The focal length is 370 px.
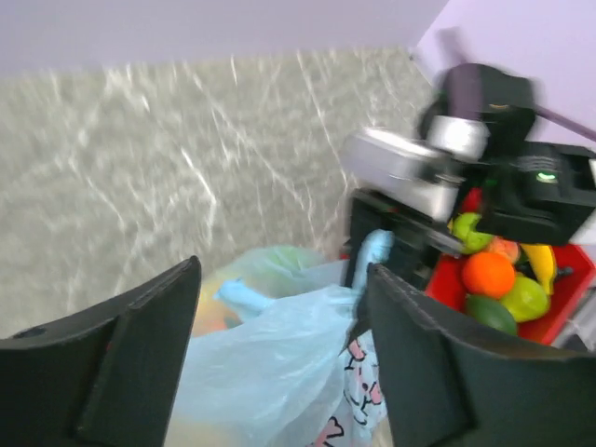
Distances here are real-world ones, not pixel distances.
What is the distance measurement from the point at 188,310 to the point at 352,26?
0.78 meters

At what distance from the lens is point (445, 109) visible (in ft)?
0.80

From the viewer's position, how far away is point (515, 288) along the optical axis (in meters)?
0.58

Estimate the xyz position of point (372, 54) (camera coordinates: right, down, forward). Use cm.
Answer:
(17.6, -39.5, 83.5)

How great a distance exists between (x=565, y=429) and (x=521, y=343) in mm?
32

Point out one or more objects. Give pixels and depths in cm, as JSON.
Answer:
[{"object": "bag", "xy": [279, 363], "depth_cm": 25.7}]

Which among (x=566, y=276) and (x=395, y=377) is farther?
(x=566, y=276)

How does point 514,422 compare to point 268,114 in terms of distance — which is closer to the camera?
point 514,422

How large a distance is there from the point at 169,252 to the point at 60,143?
7.87 inches

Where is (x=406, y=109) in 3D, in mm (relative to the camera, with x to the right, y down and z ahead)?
(239, -253, 789)

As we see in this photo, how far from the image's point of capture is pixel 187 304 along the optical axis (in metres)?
0.13

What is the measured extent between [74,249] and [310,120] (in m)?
0.43

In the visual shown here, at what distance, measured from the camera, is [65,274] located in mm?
401

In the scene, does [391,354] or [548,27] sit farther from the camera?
[548,27]

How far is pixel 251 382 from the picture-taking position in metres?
0.26

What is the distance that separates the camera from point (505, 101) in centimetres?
23.1

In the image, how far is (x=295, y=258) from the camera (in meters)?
0.46

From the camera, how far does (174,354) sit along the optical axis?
121 mm
